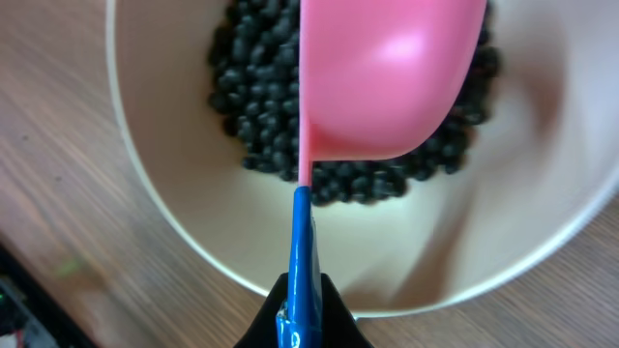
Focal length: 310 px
How far back from the lens is pixel [583, 14] (centimeters)? Answer: approximately 8.6 centimetres
Estimate the distance from the camera to pixel [141, 14]. Measure in centimeters. Answer: approximately 12.6 centimetres
is pixel [527, 67] behind pixel [231, 305] depth-wise
Return a boolean. Answer: false
